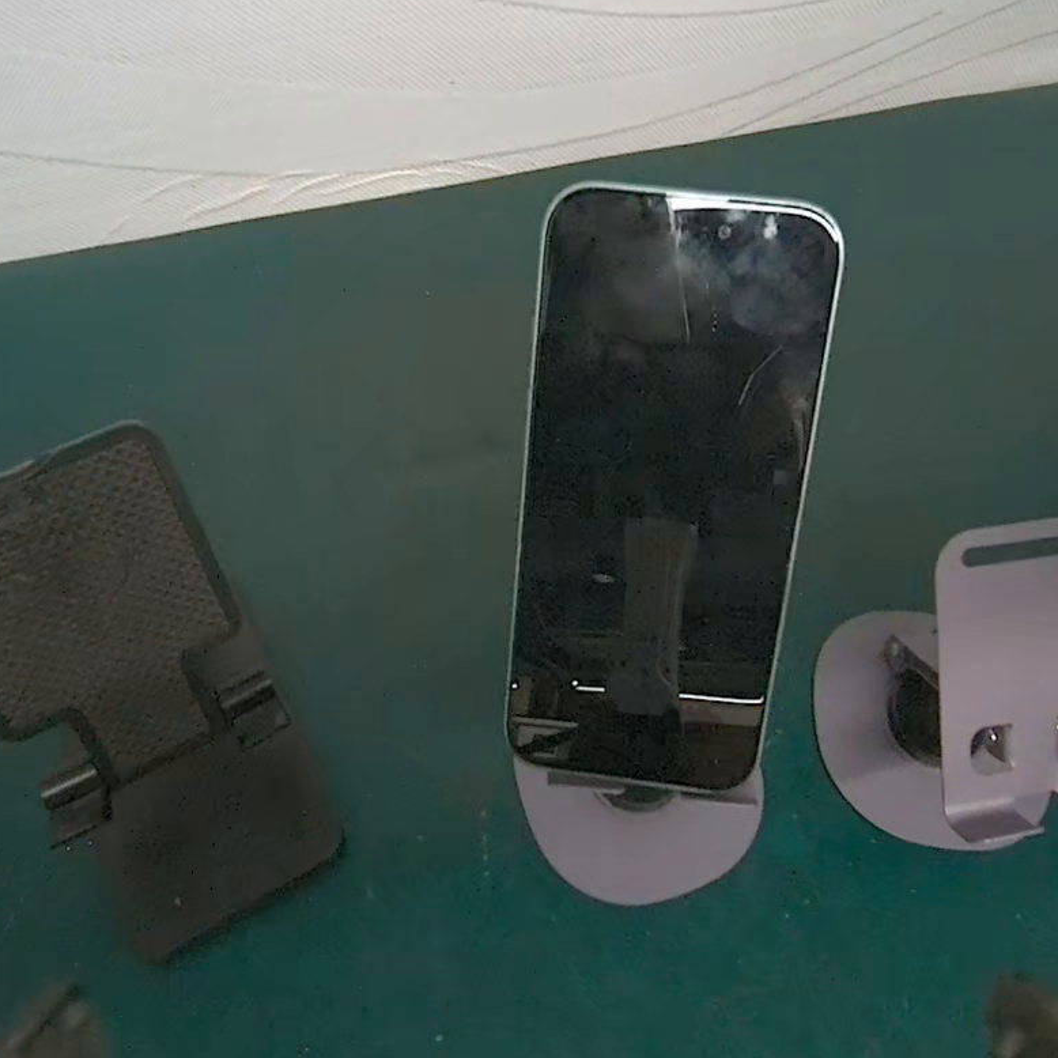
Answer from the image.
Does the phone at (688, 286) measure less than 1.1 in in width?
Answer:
No.
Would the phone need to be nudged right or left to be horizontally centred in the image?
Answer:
Left.
